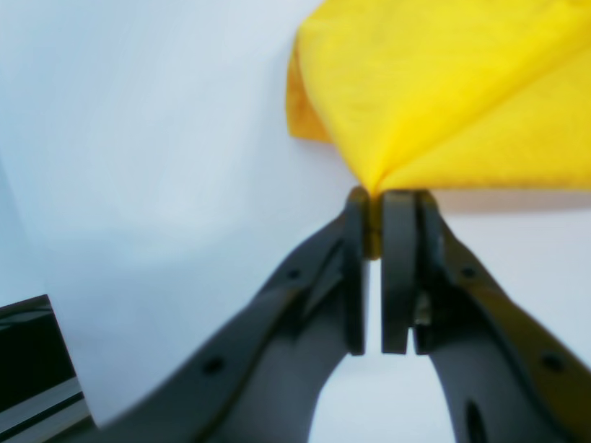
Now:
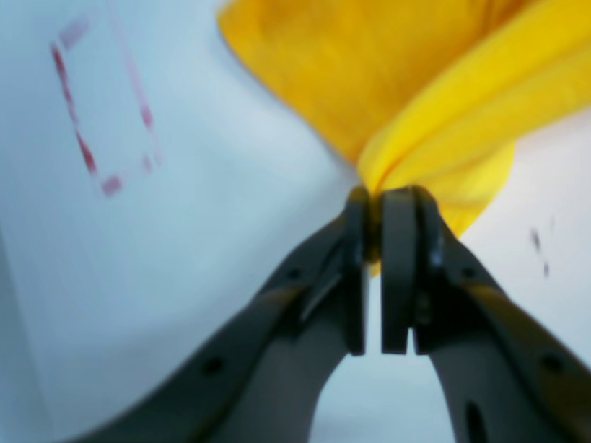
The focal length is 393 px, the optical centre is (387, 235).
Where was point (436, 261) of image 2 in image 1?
on the gripper
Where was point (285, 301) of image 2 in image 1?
on the gripper
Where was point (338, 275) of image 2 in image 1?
on the gripper
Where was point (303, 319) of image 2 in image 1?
on the gripper
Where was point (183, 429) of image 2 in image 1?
on the gripper
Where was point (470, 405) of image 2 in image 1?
on the gripper
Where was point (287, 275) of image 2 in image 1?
on the gripper
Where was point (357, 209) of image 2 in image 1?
on the gripper
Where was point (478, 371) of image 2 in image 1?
on the gripper
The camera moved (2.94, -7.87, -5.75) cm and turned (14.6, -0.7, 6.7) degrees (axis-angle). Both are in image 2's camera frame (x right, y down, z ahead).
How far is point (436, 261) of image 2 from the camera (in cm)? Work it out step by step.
Same point in image 1: it moves with the camera, so can't triangulate
Estimated depth ≈ 9.0 cm
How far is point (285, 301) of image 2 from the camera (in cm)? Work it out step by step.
Same point in image 1: it moves with the camera, so can't triangulate
Estimated depth ≈ 7.6 cm
